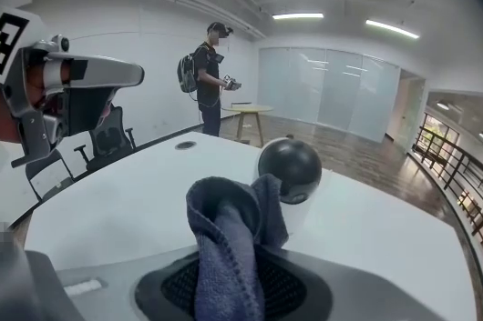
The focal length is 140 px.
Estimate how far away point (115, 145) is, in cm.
129.6
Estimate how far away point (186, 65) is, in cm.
111.7
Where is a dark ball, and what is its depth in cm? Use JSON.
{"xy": [290, 171], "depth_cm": 10.7}
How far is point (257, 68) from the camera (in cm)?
377.2
